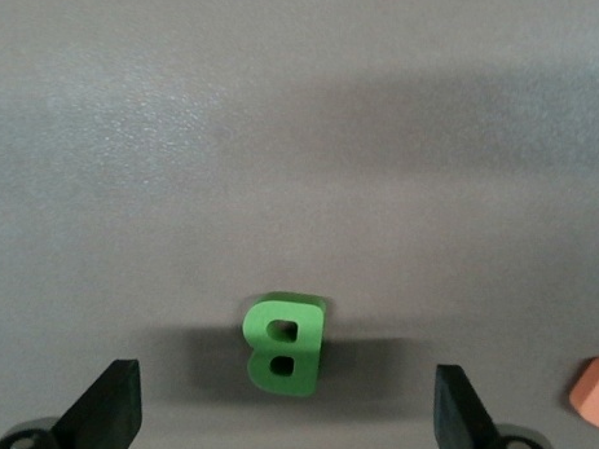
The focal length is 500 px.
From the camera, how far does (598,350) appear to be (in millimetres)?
163

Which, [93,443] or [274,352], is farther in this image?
[274,352]

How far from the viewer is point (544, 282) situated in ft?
0.52

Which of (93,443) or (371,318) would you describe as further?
(371,318)

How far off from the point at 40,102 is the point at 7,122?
1.3 cm

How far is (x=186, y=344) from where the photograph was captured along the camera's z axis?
6.83 inches

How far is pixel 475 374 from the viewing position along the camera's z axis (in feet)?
0.55

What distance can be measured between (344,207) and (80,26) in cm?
10.0

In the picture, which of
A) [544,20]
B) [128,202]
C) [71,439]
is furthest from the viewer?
[128,202]

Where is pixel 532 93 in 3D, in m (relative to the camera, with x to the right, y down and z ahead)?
(0.071, -0.040, 0.148)

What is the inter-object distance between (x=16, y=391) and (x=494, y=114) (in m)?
0.19

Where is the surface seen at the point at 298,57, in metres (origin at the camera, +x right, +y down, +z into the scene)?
(0.000, -0.051, 0.152)

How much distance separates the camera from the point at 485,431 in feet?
0.38

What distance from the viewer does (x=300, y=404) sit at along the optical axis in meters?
0.17

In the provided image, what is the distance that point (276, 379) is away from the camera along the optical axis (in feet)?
0.54

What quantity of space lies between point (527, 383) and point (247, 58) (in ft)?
0.46

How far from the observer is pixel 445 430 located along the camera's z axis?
13.7cm

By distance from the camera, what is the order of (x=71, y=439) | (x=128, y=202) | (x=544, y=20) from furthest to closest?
(x=128, y=202) → (x=544, y=20) → (x=71, y=439)

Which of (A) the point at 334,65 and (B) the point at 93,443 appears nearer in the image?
(B) the point at 93,443

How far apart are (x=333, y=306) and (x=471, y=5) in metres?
0.10

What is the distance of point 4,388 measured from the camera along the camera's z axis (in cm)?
18.2

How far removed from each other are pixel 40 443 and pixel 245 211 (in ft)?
0.27

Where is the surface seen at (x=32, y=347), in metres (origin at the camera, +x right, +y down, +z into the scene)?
(-0.092, 0.042, 0.178)
